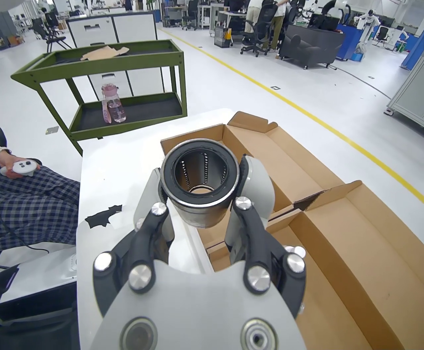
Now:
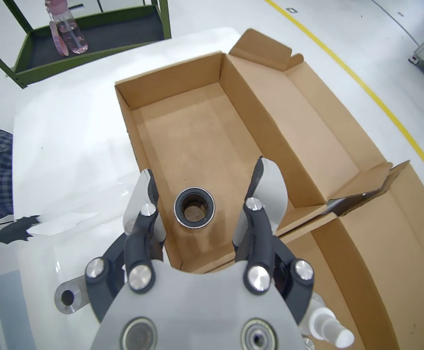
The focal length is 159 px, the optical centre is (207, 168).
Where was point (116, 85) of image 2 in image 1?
[161, 141]
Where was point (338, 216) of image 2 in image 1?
[302, 210]
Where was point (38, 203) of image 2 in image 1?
hidden
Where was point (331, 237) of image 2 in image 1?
[303, 229]
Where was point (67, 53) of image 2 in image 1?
[110, 121]
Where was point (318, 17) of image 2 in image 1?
[297, 90]
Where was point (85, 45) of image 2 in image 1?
[124, 117]
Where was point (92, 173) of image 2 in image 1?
[139, 196]
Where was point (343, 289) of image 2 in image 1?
[323, 273]
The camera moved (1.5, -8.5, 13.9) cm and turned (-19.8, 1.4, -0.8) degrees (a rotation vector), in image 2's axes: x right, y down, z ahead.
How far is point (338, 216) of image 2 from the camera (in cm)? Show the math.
Same point in image 1: (302, 210)
Lens distortion: too large to triangulate
Depth ≈ 19.8 cm
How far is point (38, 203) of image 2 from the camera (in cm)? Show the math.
Same point in image 1: hidden, so can't triangulate
Depth ≈ 26.1 cm
